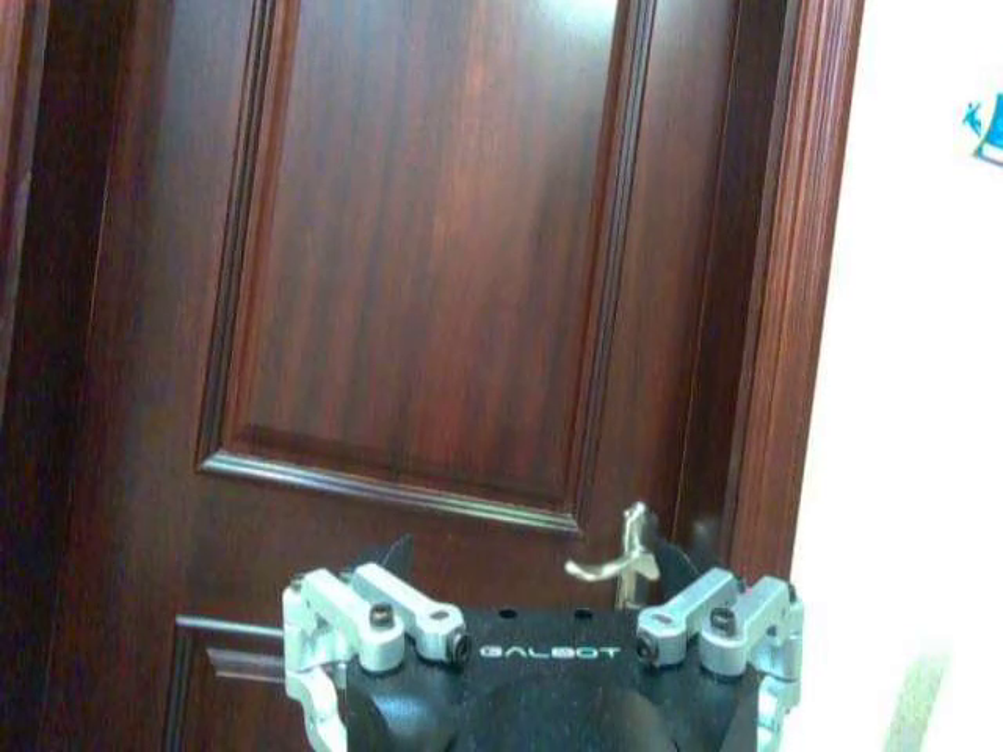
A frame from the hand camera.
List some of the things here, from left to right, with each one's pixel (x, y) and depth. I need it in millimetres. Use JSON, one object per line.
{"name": "brown wooden door", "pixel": [372, 271], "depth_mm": 571}
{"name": "metal door handle", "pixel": [637, 560], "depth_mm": 597}

